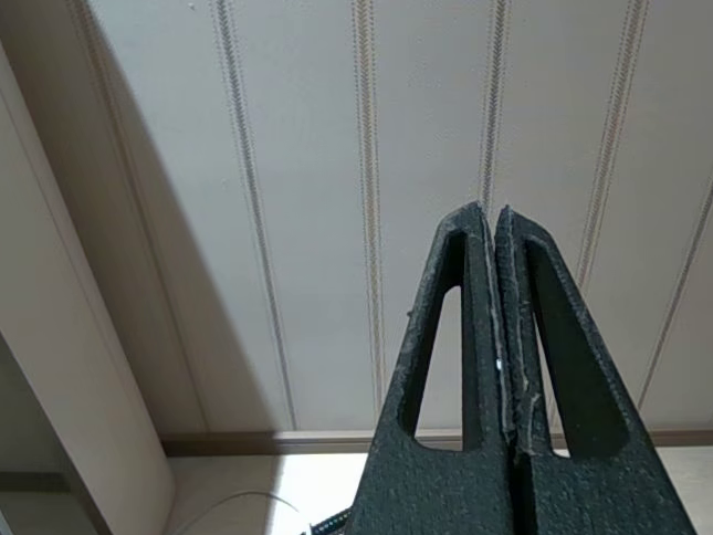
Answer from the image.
- Camera-to-panelled wall at column 712, row 80 range?
- 45.3 cm.
- Camera-to-point at column 273, row 268 range?
- 64.1 cm.
- Camera-to-point at column 202, row 421 range?
- 82.5 cm.
- Camera-to-point at column 650, row 294 range?
- 59.0 cm.
- Camera-to-point at column 669, row 63 range?
- 45.0 cm.
- Camera-to-point at column 616, row 1 range?
- 43.1 cm.
- Say whether the point at column 339, row 67 is located less than 100 cm from the camera that shot this.
- Yes.
